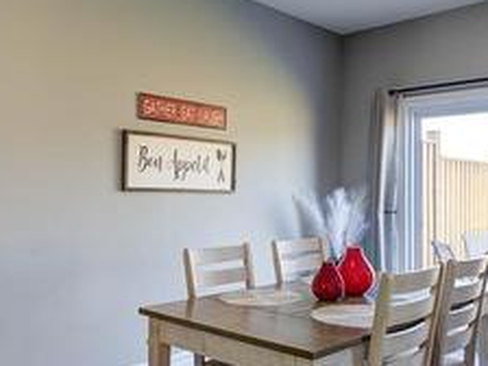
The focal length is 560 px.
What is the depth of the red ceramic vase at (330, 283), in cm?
245.9
